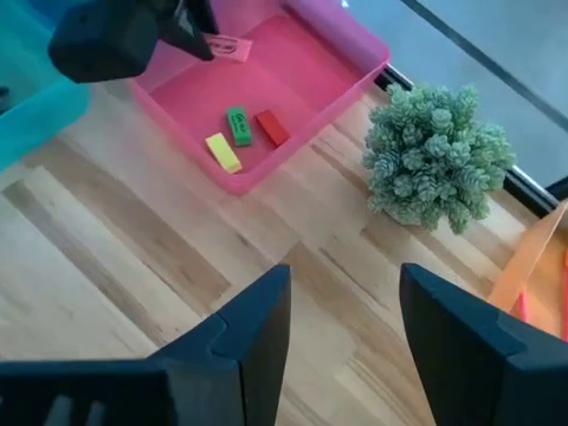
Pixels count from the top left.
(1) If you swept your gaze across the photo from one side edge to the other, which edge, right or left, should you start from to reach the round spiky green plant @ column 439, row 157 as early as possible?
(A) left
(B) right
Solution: (B)
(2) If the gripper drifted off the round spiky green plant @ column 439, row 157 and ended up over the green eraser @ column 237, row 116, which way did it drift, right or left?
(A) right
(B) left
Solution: (B)
